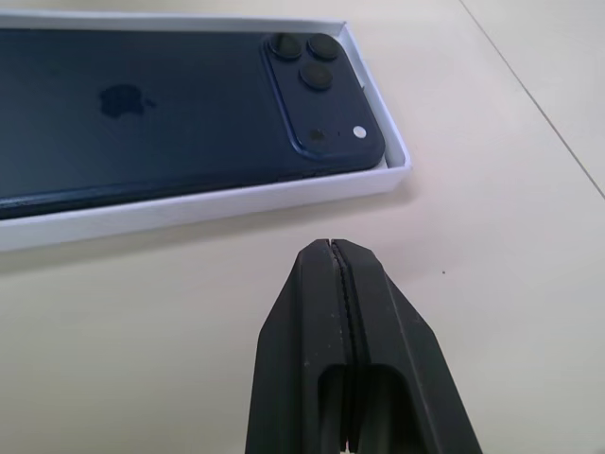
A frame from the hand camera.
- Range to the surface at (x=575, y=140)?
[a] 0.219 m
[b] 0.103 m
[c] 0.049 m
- a
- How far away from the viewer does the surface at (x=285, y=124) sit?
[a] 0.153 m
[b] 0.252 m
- a
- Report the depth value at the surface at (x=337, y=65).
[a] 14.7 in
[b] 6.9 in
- b
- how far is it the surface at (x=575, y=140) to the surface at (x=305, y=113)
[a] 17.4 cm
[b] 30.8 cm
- a
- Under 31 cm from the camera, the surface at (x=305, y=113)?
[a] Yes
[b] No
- a
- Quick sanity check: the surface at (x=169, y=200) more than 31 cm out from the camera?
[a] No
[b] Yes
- a
